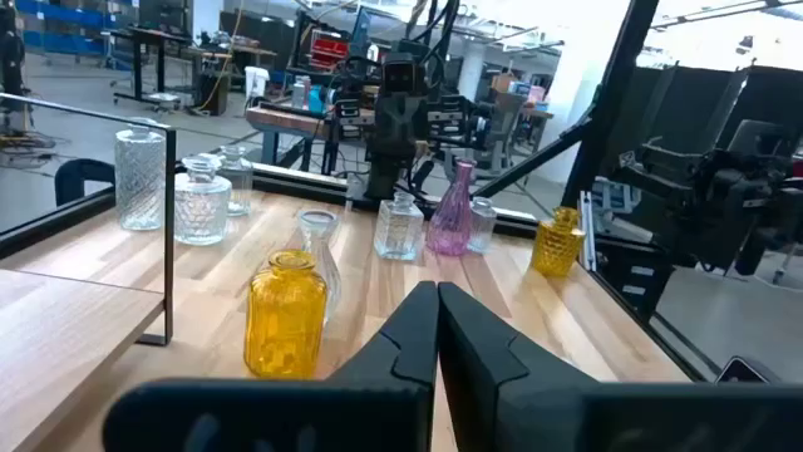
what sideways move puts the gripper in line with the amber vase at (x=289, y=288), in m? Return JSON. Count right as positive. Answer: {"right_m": -0.096}
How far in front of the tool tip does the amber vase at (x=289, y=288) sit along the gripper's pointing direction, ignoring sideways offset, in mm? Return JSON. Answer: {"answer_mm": 172}
